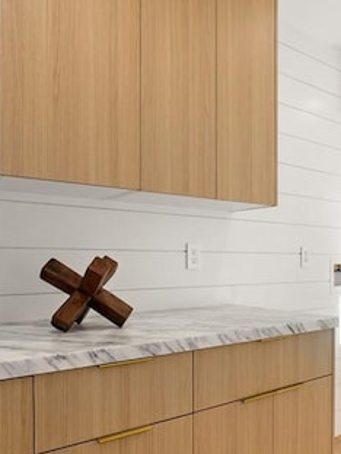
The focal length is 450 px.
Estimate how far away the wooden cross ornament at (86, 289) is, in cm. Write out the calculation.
Opposite edges: (41, 267), (133, 311)
Actual size: about 33.3 cm
Apparent size = sqrt((133 - 41)^2 + (311 - 267)^2) = 102 px
Depth = focal length * actual size / apparent size = 450 * 33.3 / 102 = 146.9 cm
